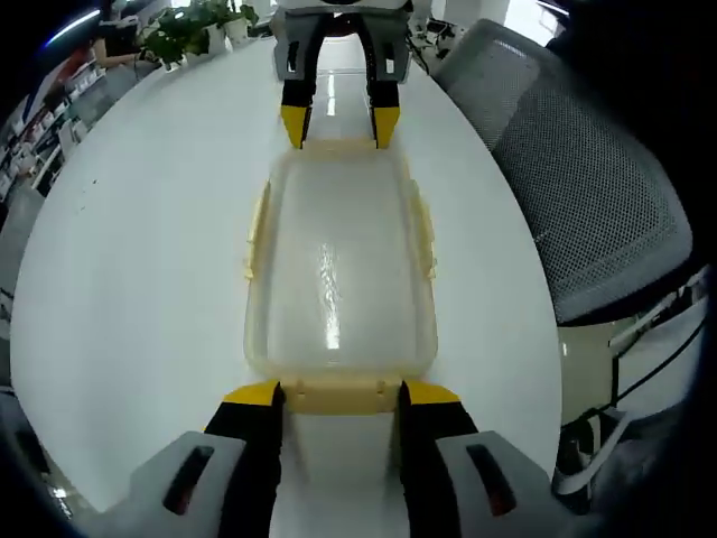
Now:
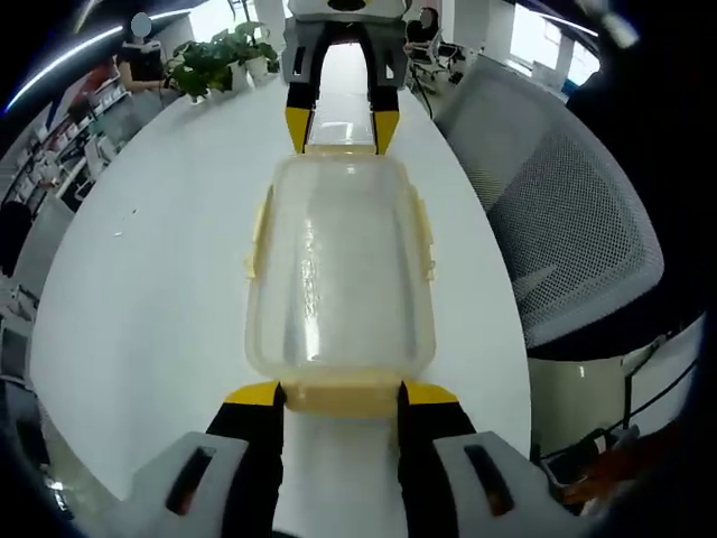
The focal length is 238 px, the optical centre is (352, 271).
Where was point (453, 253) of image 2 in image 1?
[459, 214]
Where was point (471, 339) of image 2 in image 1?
[485, 317]
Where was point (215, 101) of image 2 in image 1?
[191, 65]
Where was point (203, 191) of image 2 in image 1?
[166, 150]
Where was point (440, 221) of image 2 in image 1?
[442, 177]
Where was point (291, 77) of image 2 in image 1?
moved
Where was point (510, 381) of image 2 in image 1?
[527, 368]
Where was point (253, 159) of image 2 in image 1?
[224, 113]
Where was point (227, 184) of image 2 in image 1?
[193, 140]
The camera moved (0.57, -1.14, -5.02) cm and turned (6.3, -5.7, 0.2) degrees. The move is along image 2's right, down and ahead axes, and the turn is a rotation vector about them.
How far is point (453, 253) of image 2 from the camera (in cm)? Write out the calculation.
Match in image 1: (459, 214)
Lens distortion: too large to triangulate
Depth ≈ 23.0 cm
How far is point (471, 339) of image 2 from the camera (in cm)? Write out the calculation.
Match in image 1: (485, 317)
Lens distortion: too large to triangulate
Depth ≈ 18.7 cm
